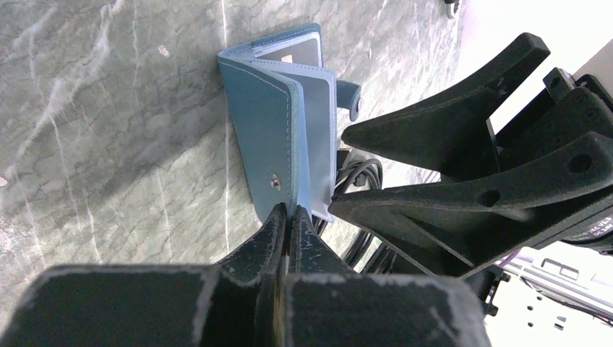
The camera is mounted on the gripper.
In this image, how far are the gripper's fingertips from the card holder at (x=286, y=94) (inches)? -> About 2.3in.
